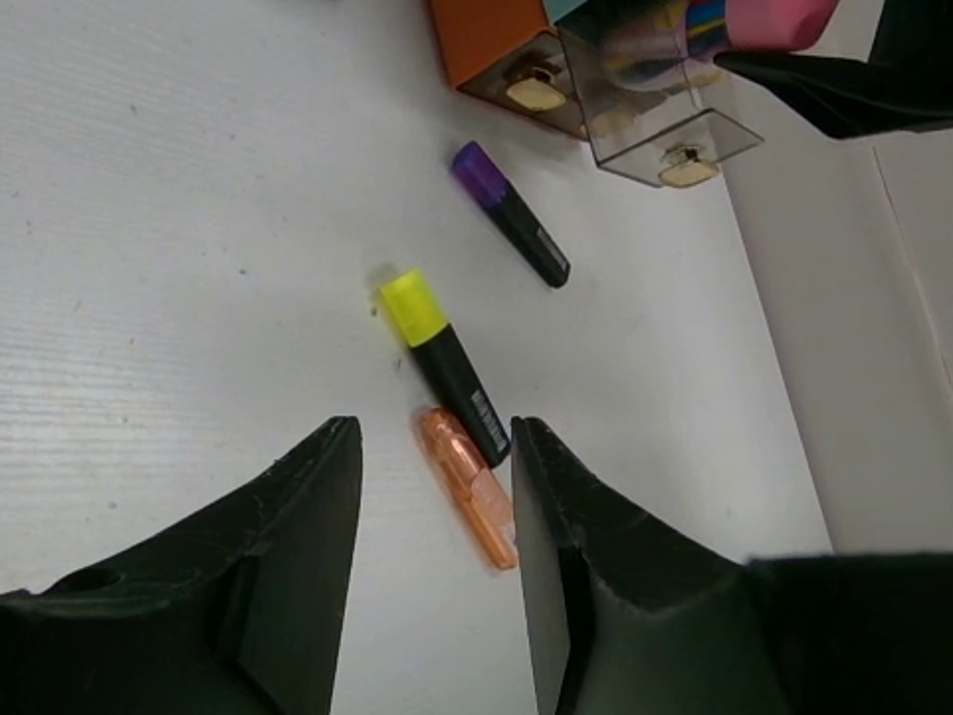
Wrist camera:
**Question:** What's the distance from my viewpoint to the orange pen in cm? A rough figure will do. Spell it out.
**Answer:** thirty-six centimetres

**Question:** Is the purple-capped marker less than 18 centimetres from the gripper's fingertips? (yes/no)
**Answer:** no

